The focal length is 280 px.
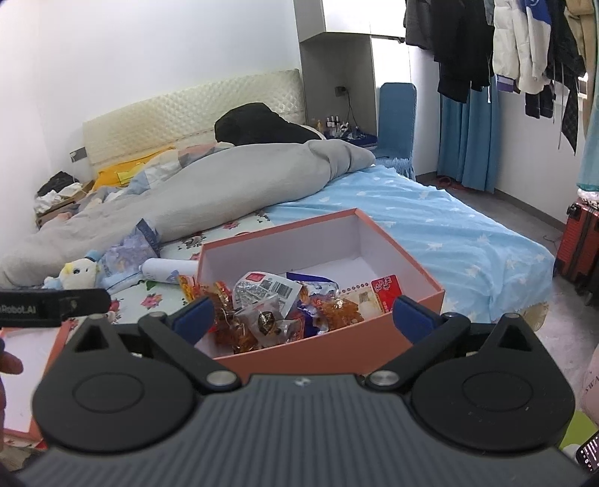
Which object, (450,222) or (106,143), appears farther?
(106,143)

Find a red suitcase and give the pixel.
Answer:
[577,244]

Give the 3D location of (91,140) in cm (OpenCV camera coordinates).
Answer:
(-165.3, -70.7, 160.8)

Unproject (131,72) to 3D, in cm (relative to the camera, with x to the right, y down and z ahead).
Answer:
(-133.9, -123.5, 158.0)

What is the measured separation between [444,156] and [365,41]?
1262 millimetres

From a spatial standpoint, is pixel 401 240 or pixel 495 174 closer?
pixel 401 240

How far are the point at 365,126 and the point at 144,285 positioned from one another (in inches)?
78.60

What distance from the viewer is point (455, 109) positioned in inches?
77.76

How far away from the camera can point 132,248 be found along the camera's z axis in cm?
62.6

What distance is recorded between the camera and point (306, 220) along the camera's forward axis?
0.566m

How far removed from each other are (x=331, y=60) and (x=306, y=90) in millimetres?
355

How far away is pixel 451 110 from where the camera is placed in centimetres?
202.2

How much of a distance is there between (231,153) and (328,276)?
0.730 m

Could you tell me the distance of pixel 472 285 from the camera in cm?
47.1

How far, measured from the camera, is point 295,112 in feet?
6.935

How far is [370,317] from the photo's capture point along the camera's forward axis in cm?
41.9

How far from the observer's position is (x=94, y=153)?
5.409 feet

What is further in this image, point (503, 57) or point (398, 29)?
point (398, 29)
